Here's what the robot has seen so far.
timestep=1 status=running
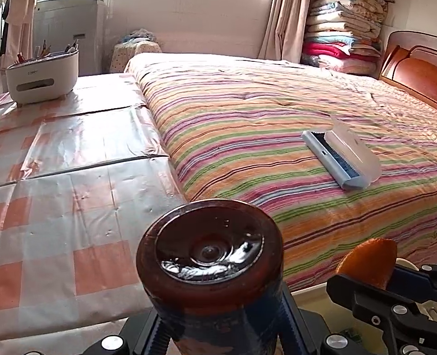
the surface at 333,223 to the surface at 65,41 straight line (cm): 207.0
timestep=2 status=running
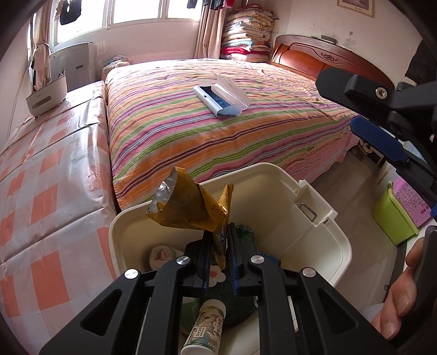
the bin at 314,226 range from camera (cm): 18.2
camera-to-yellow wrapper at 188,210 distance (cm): 8.9
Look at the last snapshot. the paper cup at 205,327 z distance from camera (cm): 11.0
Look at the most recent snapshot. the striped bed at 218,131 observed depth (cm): 26.8
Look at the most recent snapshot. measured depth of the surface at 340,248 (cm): 14.6
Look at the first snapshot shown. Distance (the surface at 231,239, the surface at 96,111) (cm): 57.8
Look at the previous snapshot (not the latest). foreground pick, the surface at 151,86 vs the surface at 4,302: surface at 4,302
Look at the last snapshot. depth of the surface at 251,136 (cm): 29.3
